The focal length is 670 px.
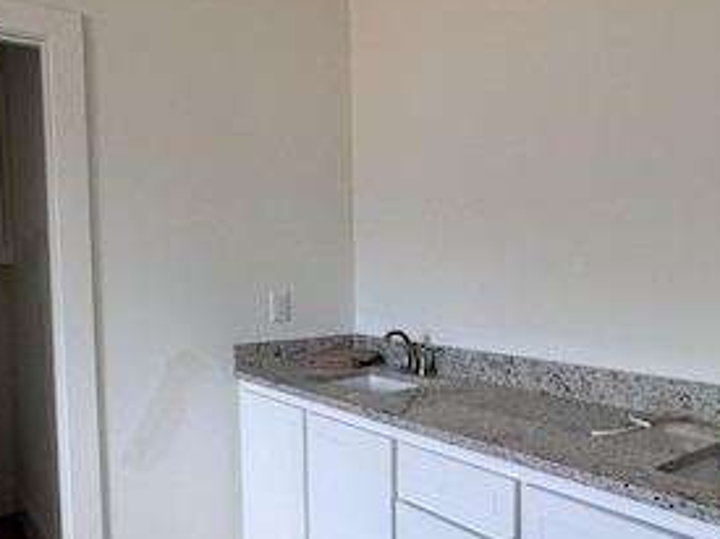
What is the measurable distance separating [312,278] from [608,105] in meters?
1.37

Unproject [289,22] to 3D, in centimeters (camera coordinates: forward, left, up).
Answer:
(270, 24, 93)

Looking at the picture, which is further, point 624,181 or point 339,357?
point 339,357

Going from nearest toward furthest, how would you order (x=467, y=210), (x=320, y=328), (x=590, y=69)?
(x=590, y=69)
(x=467, y=210)
(x=320, y=328)

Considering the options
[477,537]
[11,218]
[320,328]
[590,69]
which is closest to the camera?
[477,537]

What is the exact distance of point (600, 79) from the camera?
6.01 ft

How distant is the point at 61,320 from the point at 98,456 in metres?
0.46

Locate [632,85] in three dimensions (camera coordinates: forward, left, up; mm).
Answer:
(1747, -744, 494)

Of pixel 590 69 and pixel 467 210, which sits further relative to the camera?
pixel 467 210

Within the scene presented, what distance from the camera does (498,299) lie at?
2.18 meters

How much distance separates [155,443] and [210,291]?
0.56m

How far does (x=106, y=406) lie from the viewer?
2356 millimetres

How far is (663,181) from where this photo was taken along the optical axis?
5.49 feet

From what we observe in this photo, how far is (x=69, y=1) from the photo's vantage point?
7.54 feet

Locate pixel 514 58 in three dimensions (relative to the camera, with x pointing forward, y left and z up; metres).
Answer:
(2.10, -0.50, 0.66)

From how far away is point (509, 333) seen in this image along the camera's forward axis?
2.14 meters

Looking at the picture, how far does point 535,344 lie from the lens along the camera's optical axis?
2.05 m

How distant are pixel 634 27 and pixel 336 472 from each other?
4.94 ft

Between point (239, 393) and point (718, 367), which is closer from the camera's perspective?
point (718, 367)

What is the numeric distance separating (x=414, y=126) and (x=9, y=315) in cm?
237

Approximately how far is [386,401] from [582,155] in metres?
0.91

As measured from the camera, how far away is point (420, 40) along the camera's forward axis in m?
2.48

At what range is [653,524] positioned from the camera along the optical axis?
1136 mm
